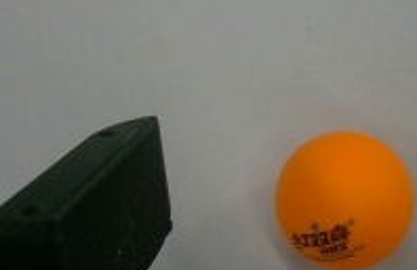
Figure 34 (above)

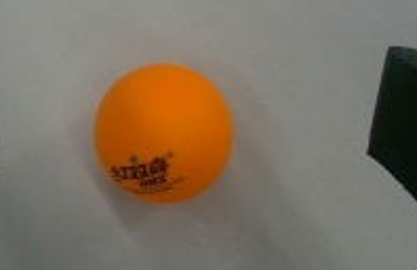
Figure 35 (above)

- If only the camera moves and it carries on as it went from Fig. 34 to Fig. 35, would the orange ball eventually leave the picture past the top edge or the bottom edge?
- The top edge
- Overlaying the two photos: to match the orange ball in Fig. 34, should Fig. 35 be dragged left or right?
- Right
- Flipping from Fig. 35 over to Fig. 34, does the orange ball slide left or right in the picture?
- Right
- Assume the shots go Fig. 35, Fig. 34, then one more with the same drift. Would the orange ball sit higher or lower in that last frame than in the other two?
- Lower
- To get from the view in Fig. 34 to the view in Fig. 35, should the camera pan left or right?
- Right
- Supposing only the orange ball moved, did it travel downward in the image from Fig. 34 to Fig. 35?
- No
